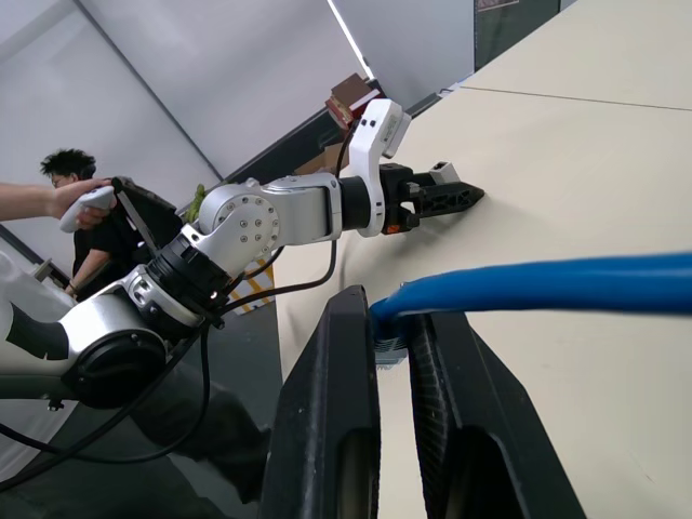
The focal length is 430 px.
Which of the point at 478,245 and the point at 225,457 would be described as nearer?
the point at 478,245

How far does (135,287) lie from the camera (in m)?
0.324

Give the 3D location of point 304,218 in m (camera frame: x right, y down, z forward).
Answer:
(-0.030, -0.036, 0.348)

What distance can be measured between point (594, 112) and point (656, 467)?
32.5 cm

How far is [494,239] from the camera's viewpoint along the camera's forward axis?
337 mm

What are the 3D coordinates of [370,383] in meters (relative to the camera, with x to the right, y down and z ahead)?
(0.004, 0.018, 0.064)

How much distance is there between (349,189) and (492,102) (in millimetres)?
290

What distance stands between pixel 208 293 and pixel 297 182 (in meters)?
0.115

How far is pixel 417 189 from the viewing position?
0.368m

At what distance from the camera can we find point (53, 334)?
29.9 centimetres

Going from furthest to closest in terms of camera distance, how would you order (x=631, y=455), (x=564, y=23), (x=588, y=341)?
1. (x=564, y=23)
2. (x=588, y=341)
3. (x=631, y=455)

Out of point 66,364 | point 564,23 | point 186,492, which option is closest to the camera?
point 66,364

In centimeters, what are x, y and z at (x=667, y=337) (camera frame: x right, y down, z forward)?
(16.1, 3.7, 20.7)

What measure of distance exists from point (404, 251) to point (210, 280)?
0.175 m

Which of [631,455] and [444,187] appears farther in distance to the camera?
[444,187]

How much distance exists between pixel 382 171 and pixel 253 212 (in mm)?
120

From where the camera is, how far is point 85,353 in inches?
11.64

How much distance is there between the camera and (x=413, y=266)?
371 millimetres

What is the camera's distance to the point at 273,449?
6.0 centimetres

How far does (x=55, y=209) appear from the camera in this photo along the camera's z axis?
0.759 meters

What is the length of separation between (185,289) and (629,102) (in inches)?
15.99

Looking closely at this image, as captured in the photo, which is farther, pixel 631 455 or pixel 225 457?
pixel 225 457

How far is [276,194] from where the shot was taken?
0.330m
